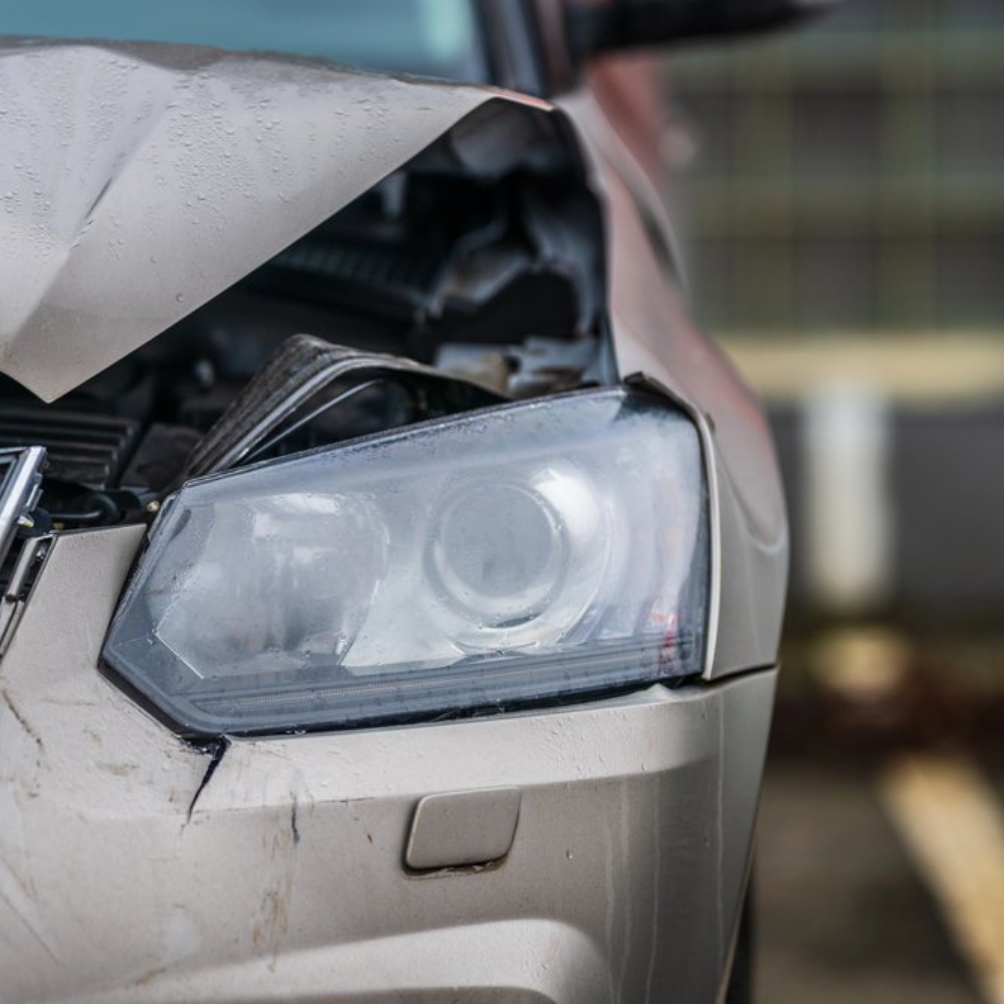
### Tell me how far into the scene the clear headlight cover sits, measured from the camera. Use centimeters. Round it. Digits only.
109

